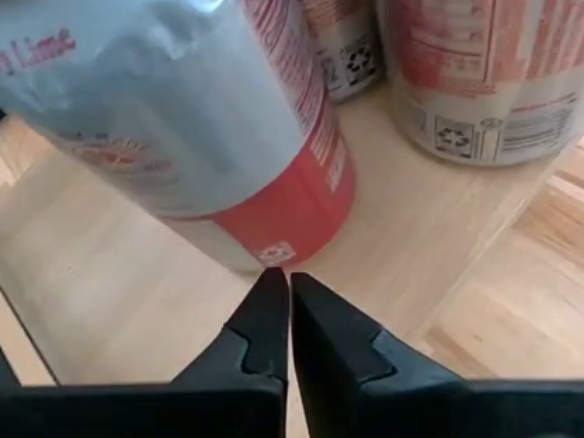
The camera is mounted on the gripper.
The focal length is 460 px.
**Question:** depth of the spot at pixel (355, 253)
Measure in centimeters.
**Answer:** It's 15.8 centimeters away.

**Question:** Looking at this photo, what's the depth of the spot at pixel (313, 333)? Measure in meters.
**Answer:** Roughly 0.080 meters.

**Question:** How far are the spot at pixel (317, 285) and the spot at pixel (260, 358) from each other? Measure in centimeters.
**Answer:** Somewhere around 3.3 centimeters.

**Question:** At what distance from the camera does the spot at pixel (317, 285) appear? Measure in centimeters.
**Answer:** That's 9.5 centimeters.

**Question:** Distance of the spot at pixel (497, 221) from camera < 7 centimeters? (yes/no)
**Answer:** No.

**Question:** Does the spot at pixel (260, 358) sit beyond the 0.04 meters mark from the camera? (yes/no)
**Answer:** Yes.

